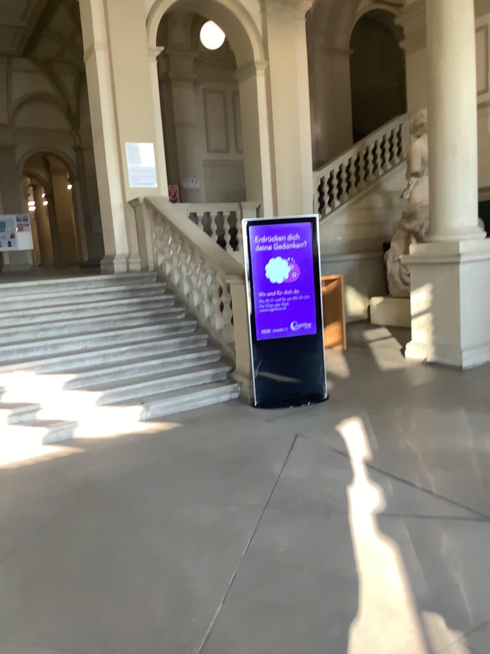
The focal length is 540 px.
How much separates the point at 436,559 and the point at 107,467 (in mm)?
2371

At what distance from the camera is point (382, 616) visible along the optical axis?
7.25 ft

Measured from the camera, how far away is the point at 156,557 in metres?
2.74

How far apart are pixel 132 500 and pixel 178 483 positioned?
0.34 metres

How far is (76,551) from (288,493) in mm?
1275

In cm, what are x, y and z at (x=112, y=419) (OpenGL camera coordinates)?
(-121, -91, -498)

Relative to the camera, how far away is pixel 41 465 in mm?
4105

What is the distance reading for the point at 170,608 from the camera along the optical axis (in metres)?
2.36

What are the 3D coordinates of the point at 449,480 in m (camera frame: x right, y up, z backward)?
(1.29, -1.01, -3.39)

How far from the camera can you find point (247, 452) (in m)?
4.08

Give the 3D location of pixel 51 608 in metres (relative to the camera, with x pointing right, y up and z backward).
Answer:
(-0.86, -1.28, -2.40)

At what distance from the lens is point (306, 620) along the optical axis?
2.23m

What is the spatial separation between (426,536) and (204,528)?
1.18m

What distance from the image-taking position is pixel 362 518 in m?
3.00

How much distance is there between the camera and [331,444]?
4.12m

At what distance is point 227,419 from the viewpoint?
4965 millimetres
